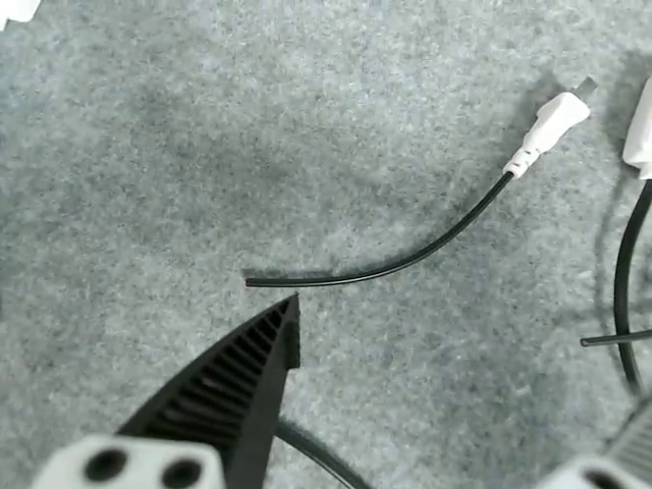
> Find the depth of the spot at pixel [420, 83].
8.3 inches
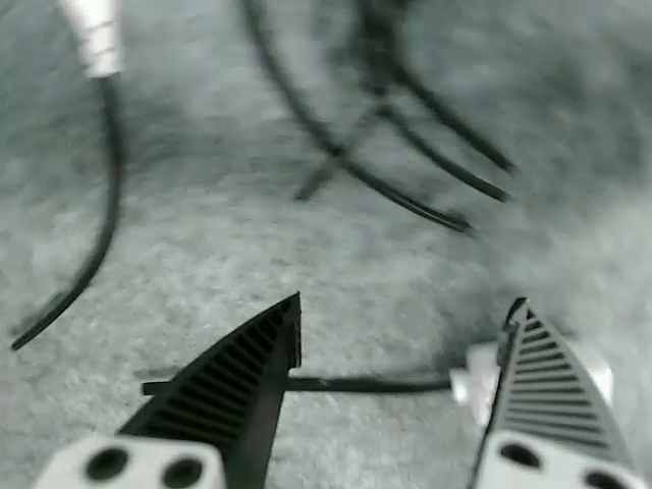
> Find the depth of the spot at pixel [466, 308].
7.1 inches
